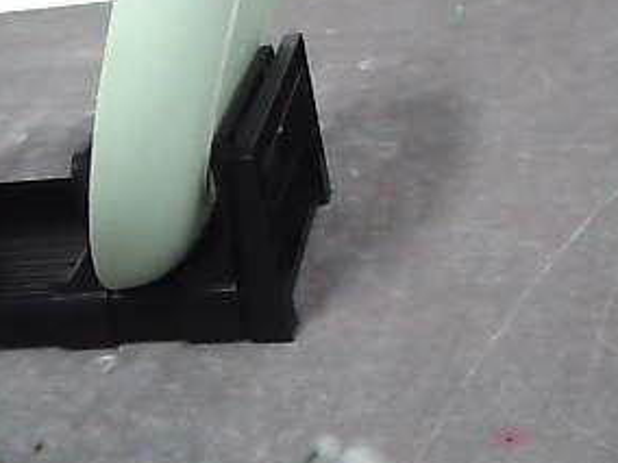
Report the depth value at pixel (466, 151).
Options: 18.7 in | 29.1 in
18.7 in
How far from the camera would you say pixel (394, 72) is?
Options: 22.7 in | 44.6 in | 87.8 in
22.7 in
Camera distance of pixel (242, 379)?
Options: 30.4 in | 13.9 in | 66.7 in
13.9 in
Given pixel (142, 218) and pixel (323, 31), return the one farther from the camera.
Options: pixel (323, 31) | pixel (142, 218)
pixel (323, 31)
